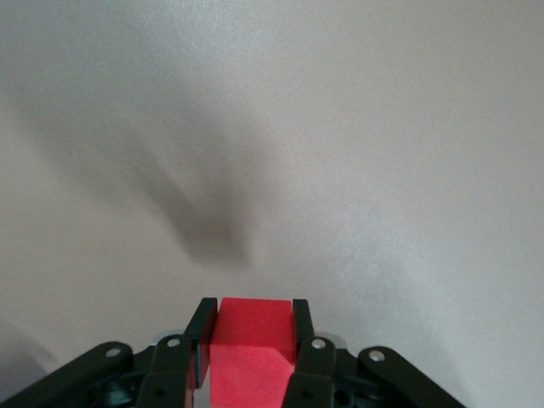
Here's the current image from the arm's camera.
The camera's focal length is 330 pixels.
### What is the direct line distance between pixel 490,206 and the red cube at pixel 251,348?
18.6 cm

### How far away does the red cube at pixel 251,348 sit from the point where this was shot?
12.8 cm

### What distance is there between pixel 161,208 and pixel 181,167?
3.0 cm

